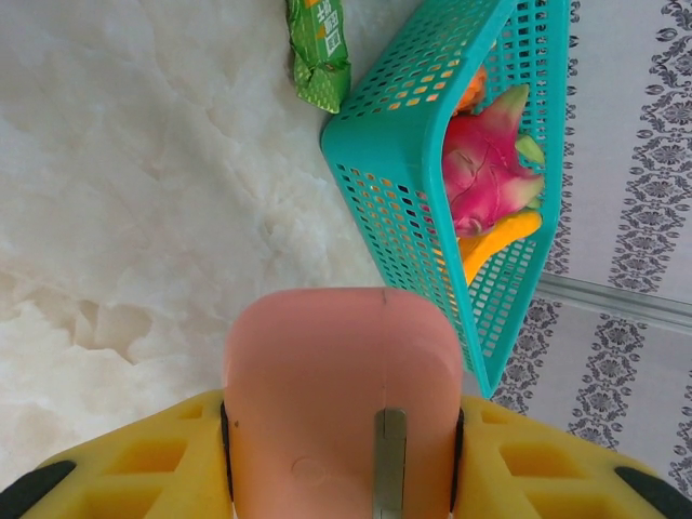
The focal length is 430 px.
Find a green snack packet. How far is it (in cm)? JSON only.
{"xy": [316, 21], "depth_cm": 24.2}
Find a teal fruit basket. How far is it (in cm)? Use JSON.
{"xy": [385, 135], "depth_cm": 24.1}
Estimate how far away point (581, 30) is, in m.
0.40
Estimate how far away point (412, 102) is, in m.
0.24
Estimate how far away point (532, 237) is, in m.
0.53
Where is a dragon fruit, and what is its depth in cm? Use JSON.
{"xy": [489, 186], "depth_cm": 32.5}
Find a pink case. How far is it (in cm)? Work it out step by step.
Position in the image: (318, 359)
Edges: (225, 403), (458, 403)
Size in the image = 458 − 225 = 233 px
Actual size ≈ 4.0 cm
Distance from the camera = focal length × actual size / size in the image = 430 × 4.0 / 233 = 7.4 cm
